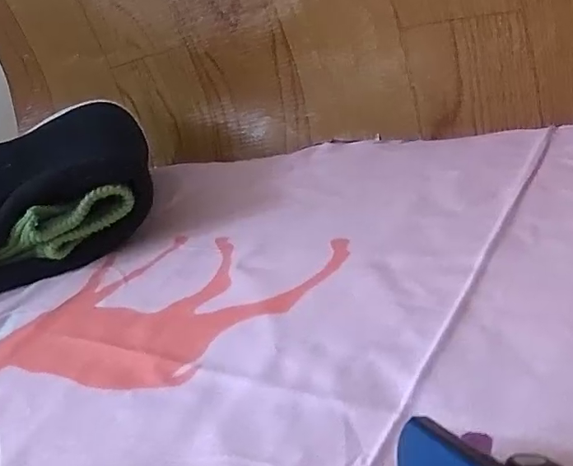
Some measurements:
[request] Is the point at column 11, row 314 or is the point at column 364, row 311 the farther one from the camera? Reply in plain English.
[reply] Of the point at column 11, row 314 and the point at column 364, row 311, the one farther from the camera is the point at column 11, row 314.
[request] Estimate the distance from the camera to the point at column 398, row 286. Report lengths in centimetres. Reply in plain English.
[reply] The point at column 398, row 286 appears at a camera distance of 23.5 cm.
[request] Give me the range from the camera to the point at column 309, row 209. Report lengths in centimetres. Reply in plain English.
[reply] The point at column 309, row 209 sits 32.5 cm from the camera.
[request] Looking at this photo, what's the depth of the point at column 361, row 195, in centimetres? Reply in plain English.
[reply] The scene depth at the point at column 361, row 195 is 32.0 cm.
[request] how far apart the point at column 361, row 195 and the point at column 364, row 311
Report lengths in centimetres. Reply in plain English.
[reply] From the point at column 361, row 195 to the point at column 364, row 311 it is 10.6 cm.
